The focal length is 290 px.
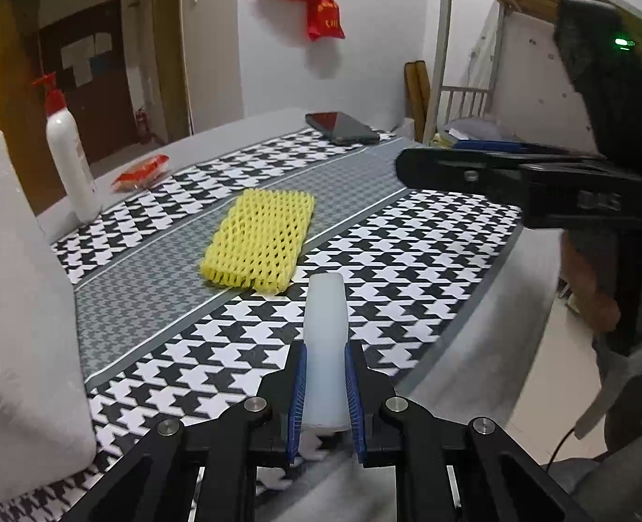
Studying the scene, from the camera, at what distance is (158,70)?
6.068ft

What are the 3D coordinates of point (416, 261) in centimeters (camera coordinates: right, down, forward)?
(7.5, 0.0, 22.0)

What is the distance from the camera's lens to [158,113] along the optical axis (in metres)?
2.324

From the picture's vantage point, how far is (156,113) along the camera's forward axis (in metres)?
2.373

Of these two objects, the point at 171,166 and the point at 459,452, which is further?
the point at 171,166

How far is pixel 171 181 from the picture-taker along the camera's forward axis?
326 millimetres

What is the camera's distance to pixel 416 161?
0.117 meters

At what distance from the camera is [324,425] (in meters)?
0.100

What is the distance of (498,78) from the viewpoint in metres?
1.487

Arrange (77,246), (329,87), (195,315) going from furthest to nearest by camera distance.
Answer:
(329,87) → (77,246) → (195,315)

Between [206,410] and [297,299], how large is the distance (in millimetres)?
93

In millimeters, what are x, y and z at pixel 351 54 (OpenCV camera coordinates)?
(181, -1256, 1415)

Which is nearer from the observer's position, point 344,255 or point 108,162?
point 344,255

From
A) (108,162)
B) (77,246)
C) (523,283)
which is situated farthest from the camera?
(108,162)

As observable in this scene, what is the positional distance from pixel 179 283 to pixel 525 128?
7.567ft

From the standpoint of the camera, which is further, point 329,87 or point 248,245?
point 329,87

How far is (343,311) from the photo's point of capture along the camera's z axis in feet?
0.471

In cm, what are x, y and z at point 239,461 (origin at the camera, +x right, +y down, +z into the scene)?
(-2.0, 4.7, 5.5)

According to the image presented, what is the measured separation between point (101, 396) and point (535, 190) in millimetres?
238

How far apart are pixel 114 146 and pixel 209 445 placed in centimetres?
397.1

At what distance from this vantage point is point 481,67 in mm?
1535

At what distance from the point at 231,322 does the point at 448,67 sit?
95.84 inches

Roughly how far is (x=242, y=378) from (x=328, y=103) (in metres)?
1.713
